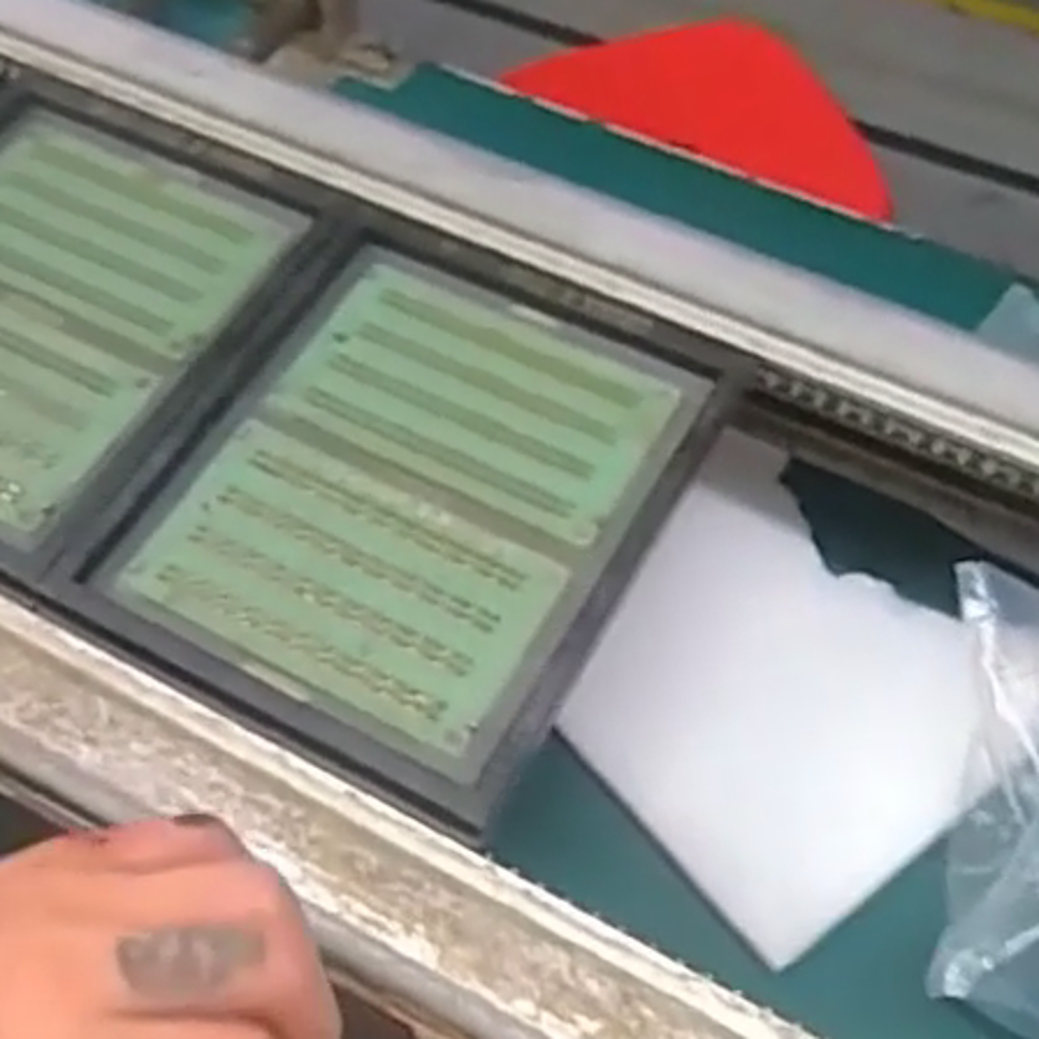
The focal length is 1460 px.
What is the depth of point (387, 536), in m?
0.537
